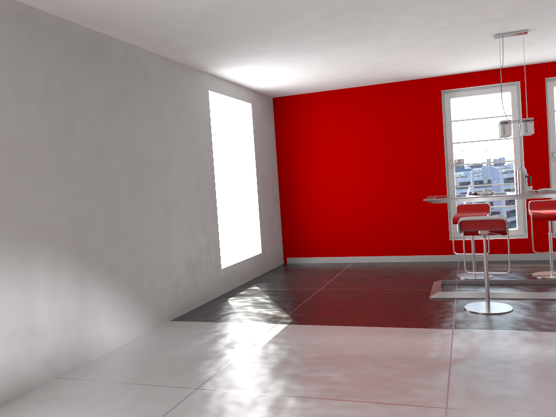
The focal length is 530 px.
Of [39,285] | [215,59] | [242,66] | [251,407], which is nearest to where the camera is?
[251,407]

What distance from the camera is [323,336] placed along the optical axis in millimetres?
4275

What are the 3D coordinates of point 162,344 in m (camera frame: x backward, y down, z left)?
(-4.35, 1.12, 0.96)

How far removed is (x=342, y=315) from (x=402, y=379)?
164 centimetres

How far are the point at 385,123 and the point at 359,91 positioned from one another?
2.01 feet

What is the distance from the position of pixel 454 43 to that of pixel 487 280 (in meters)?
2.49

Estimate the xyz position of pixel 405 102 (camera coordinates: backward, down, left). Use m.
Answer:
(-7.51, -1.52, -1.82)

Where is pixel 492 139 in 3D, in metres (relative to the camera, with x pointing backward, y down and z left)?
(-7.27, -0.95, -2.96)

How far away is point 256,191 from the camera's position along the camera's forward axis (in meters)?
7.41

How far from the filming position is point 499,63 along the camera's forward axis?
22.1 feet

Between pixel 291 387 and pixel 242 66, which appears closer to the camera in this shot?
pixel 291 387

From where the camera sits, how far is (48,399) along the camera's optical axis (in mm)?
3314

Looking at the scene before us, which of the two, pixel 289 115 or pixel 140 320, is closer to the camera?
pixel 140 320

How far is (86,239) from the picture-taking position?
405 centimetres

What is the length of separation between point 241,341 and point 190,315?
1156mm

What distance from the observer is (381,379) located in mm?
3271

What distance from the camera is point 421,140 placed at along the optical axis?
748 cm

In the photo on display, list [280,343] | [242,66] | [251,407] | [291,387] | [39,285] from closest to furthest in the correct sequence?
[251,407]
[291,387]
[39,285]
[280,343]
[242,66]

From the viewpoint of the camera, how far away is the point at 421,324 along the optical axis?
4410 millimetres

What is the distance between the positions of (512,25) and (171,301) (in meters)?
4.20

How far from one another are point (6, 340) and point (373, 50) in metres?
4.34

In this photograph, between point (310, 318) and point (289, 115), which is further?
point (289, 115)

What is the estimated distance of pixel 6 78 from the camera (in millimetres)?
3403
